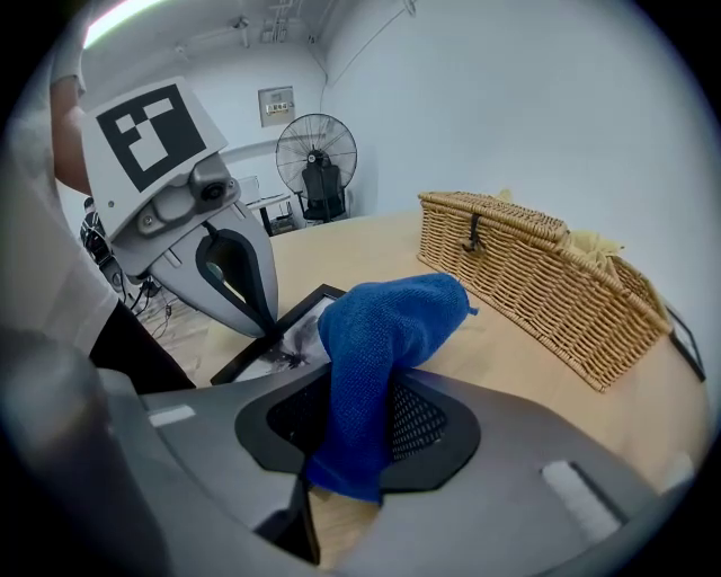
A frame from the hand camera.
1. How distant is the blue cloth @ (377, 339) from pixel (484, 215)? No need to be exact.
It comes to 16 centimeters.
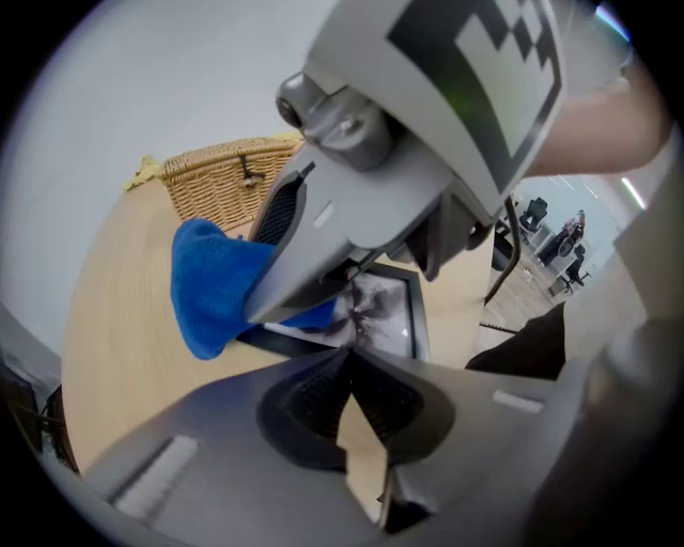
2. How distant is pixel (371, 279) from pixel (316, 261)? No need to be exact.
It comes to 11 centimeters.
